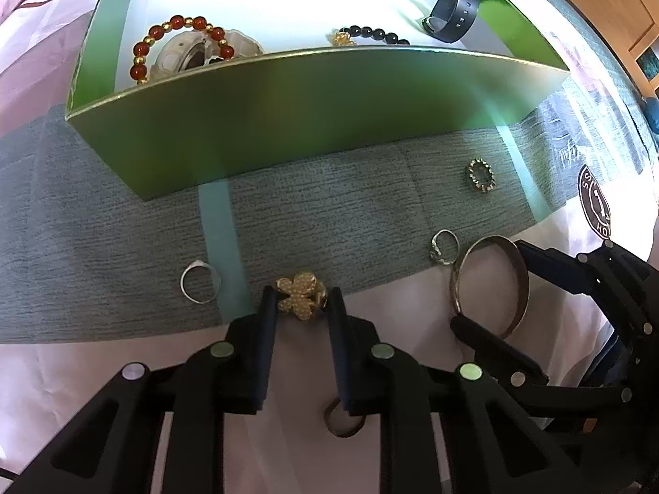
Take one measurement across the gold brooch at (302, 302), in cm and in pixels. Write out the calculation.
Actual size ≈ 2.1 cm
Edge pixels: (299, 272), (304, 321)
Size in pixels = √((304 - 299)² + (321 - 272)²) = 49 px
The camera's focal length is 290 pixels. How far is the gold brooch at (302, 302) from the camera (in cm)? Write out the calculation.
Distance = focal length × actual size / size in pixels = 290 × 2.1 / 49 = 12.4 cm
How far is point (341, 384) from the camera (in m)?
0.073
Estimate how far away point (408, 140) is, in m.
0.159
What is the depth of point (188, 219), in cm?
13.1
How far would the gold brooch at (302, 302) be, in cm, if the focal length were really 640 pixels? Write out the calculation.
Distance = focal length × actual size / size in pixels = 640 × 2.1 / 49 = 27.4 cm
